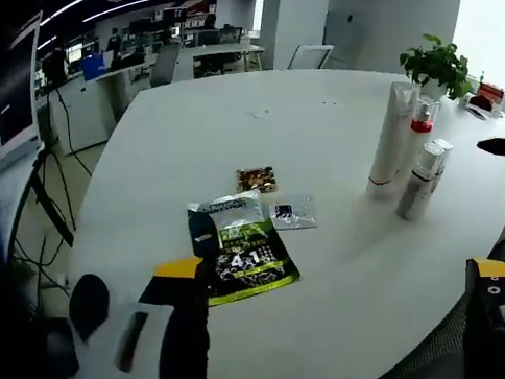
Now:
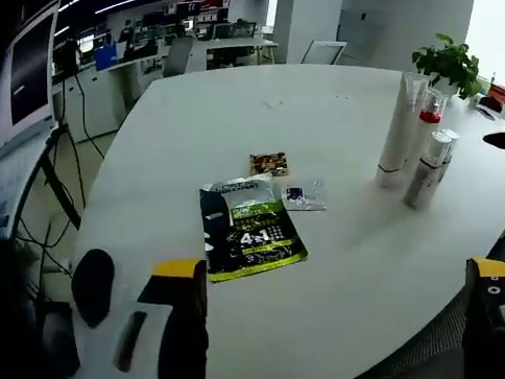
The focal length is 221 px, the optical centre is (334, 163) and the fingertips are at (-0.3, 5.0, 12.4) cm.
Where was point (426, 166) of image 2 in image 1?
[418, 179]
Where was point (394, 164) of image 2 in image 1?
[385, 176]
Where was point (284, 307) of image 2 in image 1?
[280, 329]
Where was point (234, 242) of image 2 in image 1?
[225, 265]
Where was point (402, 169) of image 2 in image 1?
[393, 180]
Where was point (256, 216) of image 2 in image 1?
[245, 236]
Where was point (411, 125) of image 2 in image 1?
[402, 134]
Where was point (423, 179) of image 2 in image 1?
[415, 191]
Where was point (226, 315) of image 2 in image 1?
[223, 338]
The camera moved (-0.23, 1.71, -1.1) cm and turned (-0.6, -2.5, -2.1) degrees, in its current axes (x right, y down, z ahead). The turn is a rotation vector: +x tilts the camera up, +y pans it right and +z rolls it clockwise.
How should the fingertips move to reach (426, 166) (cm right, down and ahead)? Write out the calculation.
In image 1: (418, 179)
Lens distortion: small
Corrected for the turn = (418, 179) rotated by (0.6, 2.5, 2.1) degrees = (429, 180)
Shift in y = 180 - 166 = 14 px
Pixels from centre = 180 - 163 = 17 px
Depth = (focal length * move down - pixels from centre * move ahead) / shift = (221 * 1.71 - 17 * (-1.1)) / 14 = (377.91 - (-18.7)) / 14 = 396.61 / 14 = 28.3 cm
Right of the camera ~ 12.6 cm
Down from the camera ~ 0.4 cm
Offset = (right, down, depth) - fingertips = (12.6, 0.4, 28.3) - (-0.3, 5.0, 12.4) = (12.9, -4.6, 15.9) cm
Is that point where the fingertips would close? no
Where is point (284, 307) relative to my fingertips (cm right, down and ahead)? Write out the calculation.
In image 1: (280, 329)
Lens distortion: too large to triangulate
Depth by eye ~ 18.3 cm
Right of the camera ~ -5.0 cm
Down from the camera ~ 14.3 cm
Offset = (right, down, depth) - fingertips = (-5.0, 14.3, 18.3) - (-0.3, 5.0, 12.4) = (-4.7, 9.3, 5.9) cm
Is that point where the fingertips would close? no
